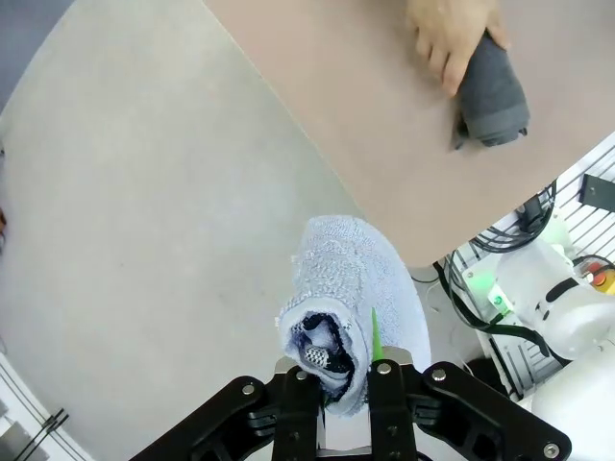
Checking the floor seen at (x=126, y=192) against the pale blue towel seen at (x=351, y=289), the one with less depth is the pale blue towel.
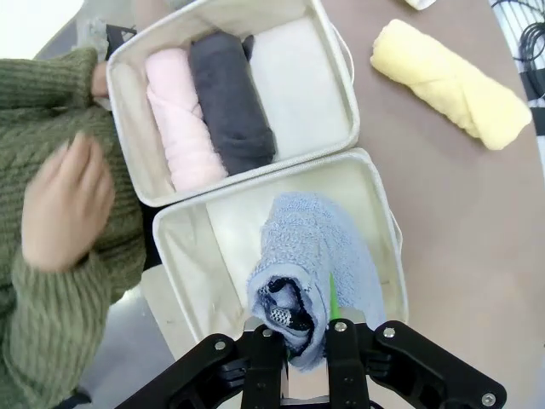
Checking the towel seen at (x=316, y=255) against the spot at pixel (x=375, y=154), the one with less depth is the towel seen at (x=316, y=255).
